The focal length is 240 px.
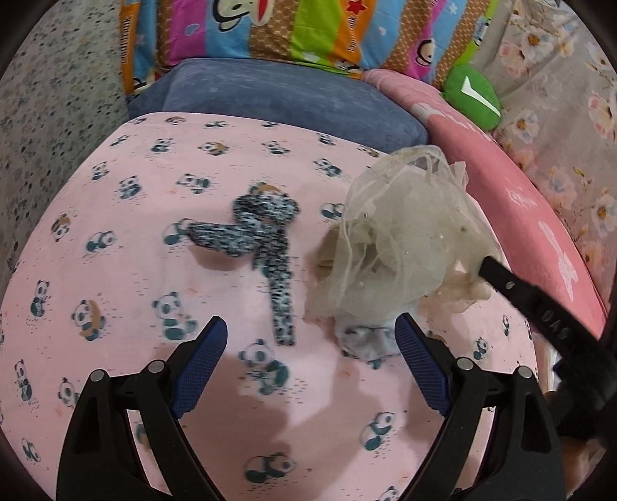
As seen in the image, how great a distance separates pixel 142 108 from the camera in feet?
1.565

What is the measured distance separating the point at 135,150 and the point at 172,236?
164 mm

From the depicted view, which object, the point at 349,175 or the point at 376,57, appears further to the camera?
the point at 376,57

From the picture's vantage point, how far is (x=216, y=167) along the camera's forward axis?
234 mm

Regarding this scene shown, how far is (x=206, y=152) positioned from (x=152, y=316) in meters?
0.197

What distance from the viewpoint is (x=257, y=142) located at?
27.9 centimetres

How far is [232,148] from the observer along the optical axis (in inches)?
10.20

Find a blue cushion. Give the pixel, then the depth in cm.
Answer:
[278,96], 40.1 cm

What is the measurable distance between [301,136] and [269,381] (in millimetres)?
304

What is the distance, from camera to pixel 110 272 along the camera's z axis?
0.138 m

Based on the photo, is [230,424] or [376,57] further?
[376,57]

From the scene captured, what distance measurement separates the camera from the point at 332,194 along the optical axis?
0.250 meters

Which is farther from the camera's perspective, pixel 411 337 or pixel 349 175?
pixel 349 175

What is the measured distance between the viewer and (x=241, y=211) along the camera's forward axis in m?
0.181

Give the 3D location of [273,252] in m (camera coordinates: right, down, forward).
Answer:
(-0.027, 0.002, 0.180)

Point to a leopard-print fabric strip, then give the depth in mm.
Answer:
(266, 247), 174 mm

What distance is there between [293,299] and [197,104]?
39.5cm

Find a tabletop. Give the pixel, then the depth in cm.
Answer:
[116, 308], 12.6 cm

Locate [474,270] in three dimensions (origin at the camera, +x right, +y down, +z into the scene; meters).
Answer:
(0.129, 0.016, 0.152)

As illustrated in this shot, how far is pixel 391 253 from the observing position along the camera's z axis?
0.137 meters

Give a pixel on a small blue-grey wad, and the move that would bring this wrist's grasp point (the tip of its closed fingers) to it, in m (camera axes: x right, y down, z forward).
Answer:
(366, 339), offset (0.041, 0.028, 0.025)
